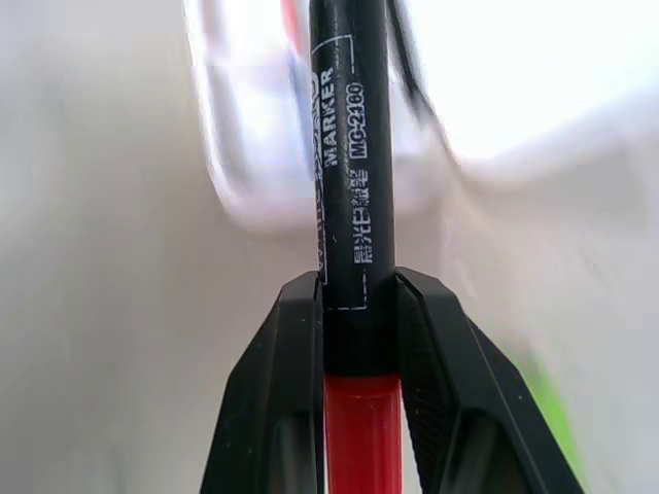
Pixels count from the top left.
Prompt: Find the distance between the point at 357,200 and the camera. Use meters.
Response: 0.09 m.

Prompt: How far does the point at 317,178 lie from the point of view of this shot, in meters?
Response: 0.09 m.

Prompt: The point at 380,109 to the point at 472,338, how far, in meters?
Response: 0.05 m.

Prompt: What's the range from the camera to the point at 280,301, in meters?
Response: 0.08 m.

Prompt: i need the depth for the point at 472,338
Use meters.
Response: 0.07 m.

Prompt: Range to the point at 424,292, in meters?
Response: 0.08 m.

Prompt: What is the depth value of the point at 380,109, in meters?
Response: 0.09 m.

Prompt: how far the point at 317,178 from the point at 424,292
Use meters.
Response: 0.03 m.

